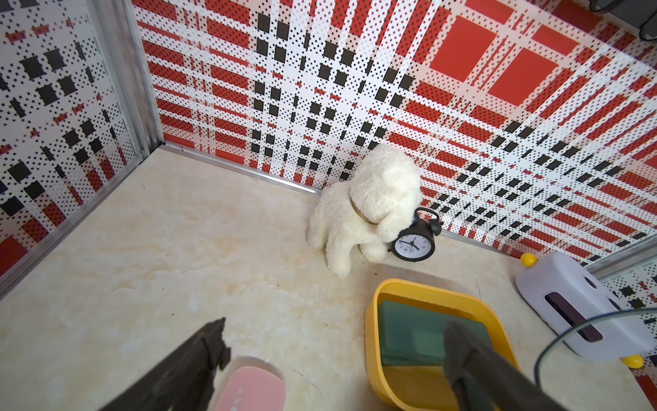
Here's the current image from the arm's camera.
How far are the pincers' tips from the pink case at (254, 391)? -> 26.8 centimeters
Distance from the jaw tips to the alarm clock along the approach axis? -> 33.2 centimeters
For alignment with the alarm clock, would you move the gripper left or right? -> Right
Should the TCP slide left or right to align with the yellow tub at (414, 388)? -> Right
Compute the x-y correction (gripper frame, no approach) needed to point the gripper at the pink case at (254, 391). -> Left: 9.5 centimeters; down: 23.3 centimeters
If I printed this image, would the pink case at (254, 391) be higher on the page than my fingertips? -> No
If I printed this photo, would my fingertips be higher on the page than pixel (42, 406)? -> Yes
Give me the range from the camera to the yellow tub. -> 34.7 centimeters
